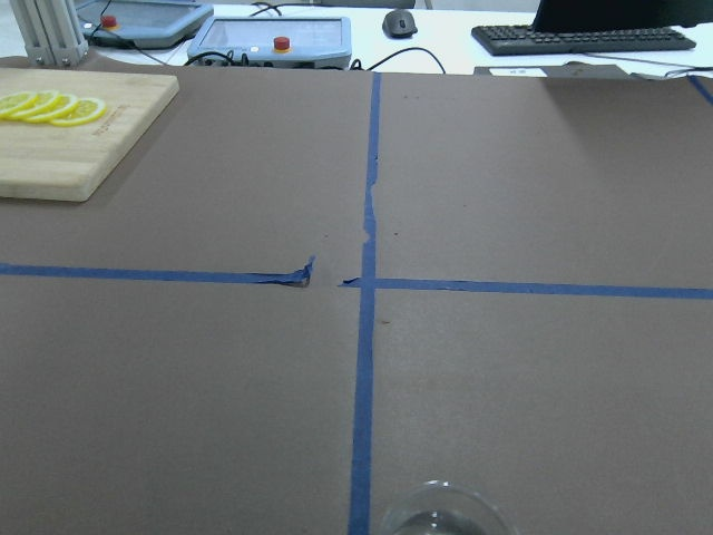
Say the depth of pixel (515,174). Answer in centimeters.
It's roughly 48.3 centimeters from the lens.

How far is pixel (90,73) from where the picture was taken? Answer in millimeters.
It's 595 millimeters away.

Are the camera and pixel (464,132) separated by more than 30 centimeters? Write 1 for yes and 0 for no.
1

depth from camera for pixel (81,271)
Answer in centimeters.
The depth is 36.8 centimeters.

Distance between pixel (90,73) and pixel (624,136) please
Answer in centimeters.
approx 60.1 centimeters

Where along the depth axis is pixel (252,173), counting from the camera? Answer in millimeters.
Approximately 474 millimeters.

